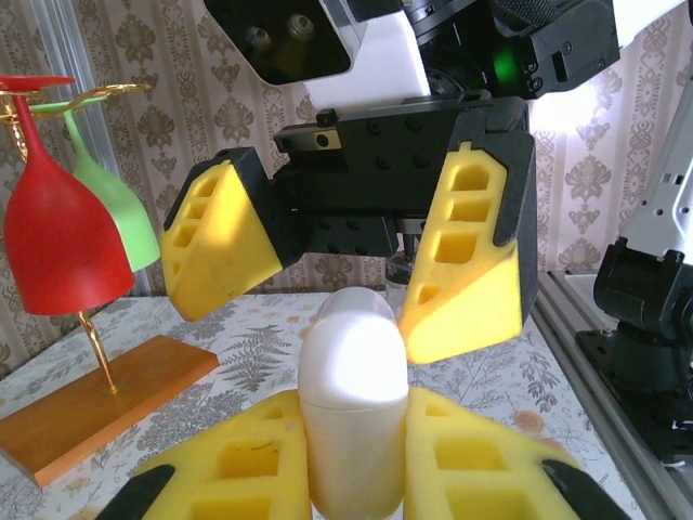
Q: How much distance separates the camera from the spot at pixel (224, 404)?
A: 46.7 cm
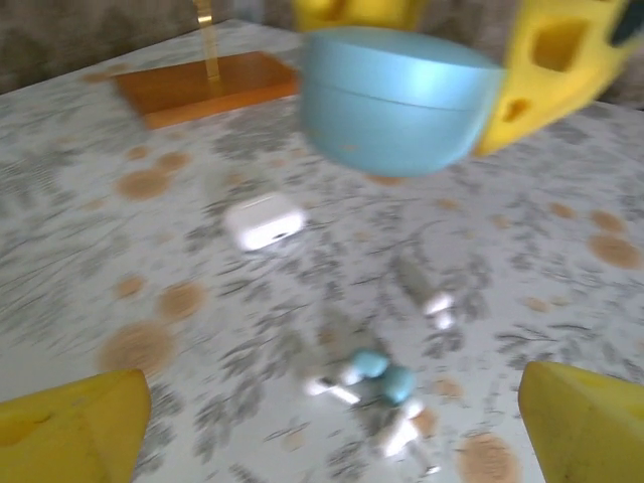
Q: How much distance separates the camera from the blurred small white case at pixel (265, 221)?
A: 28.6 cm
